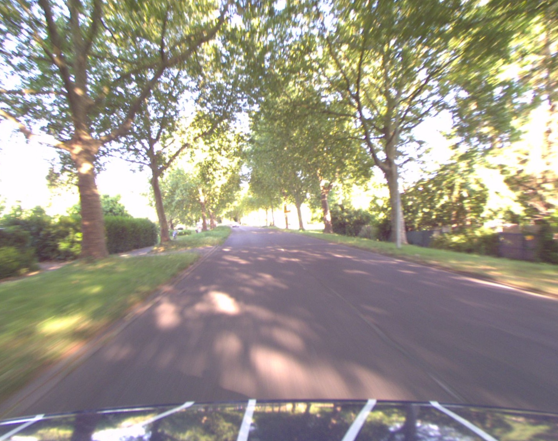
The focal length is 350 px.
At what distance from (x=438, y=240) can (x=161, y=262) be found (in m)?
19.4

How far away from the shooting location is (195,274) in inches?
445

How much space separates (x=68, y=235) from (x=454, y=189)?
24003mm

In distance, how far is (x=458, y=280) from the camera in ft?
30.5

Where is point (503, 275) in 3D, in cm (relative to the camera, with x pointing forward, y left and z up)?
(923, -550, -138)

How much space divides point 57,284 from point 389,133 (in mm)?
18232

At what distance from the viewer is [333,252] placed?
57.4 feet

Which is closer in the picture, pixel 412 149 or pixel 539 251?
pixel 539 251

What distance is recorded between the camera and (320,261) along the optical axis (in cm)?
1388

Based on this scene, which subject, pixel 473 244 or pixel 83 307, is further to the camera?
pixel 473 244

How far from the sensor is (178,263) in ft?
42.3

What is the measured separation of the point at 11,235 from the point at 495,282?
62.0 ft

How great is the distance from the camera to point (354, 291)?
27.2ft

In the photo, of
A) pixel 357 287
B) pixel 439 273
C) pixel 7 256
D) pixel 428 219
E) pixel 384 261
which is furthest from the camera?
pixel 428 219

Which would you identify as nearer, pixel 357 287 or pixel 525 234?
pixel 357 287

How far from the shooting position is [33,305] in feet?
20.6

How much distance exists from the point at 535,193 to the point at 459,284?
24.0m

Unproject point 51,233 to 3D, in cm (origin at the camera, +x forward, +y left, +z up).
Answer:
(2017, 1372, -77)

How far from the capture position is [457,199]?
2478 centimetres

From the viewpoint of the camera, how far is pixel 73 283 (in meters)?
8.63

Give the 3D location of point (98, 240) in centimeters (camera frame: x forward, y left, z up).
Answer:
(1258, 675, -73)

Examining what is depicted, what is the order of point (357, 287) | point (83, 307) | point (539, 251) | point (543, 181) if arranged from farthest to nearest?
point (543, 181)
point (539, 251)
point (357, 287)
point (83, 307)

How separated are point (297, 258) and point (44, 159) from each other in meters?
14.7
